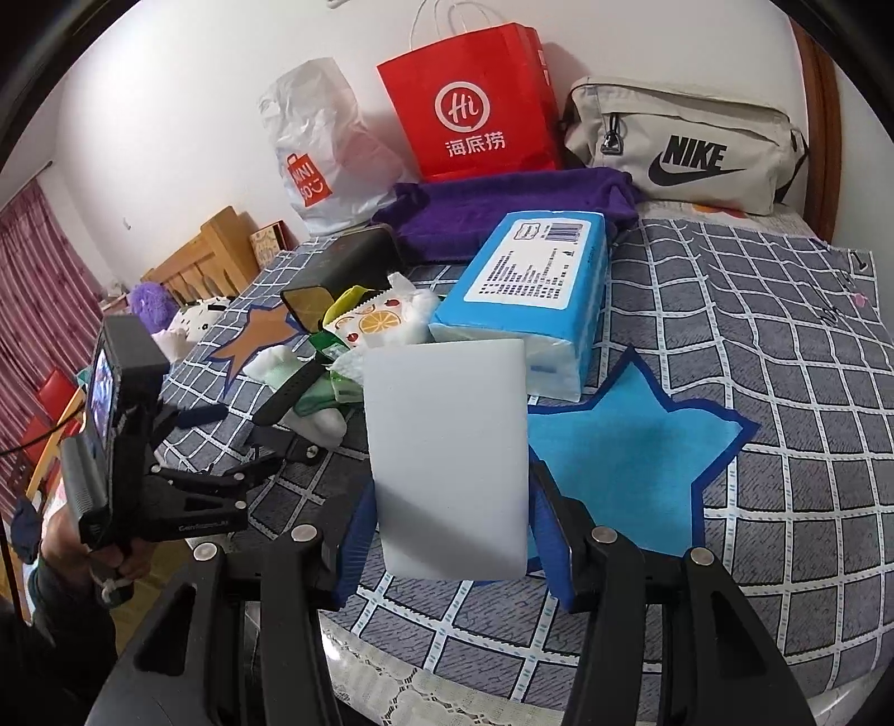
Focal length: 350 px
1. Compared to the white foam block seen at [447, 447], does the grey Nike bag seen at [682, 146] lie to the left or the right in this wrist-camera image?
right
2. In comparison with the white plastic bag seen at [319, 151], is the red paper bag seen at [475, 101] positioned left or right in the photo?
right
3. With the blue tissue pack as reference, answer right or left: where is the white plastic bag seen at [319, 151] in the image?
left
4. Is the white foam block seen at [447, 447] more than 5 inches wide?
no
5. Toward the white foam block seen at [447, 447], does the white plastic bag seen at [319, 151] need to move up or down in the image?
down
6. With the camera as the reference point, is the blue tissue pack closer or farther than the red paper bag seen at [475, 101]?
closer
7. In this wrist-camera image, is the grey Nike bag seen at [682, 146] farther from the camera than the blue tissue pack or closer to it?
farther
8. depth check: moving the white foam block seen at [447, 447] to the red paper bag seen at [475, 101], does it go closer to the camera or farther from it?
farther
